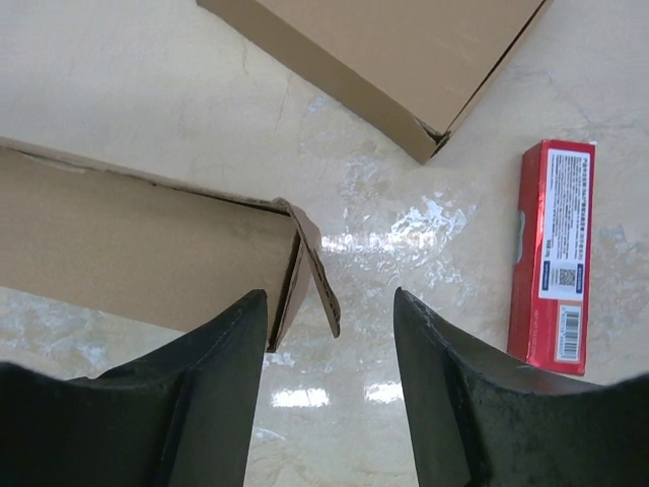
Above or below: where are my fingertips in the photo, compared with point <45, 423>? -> Above
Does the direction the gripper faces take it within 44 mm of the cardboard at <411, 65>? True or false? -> False
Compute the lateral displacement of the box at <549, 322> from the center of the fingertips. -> Right: 0.173 m
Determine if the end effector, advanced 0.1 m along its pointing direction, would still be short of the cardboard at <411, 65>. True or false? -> True
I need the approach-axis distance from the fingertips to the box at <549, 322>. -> Approximately 0.076 m
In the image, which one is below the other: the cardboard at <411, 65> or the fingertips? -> The fingertips
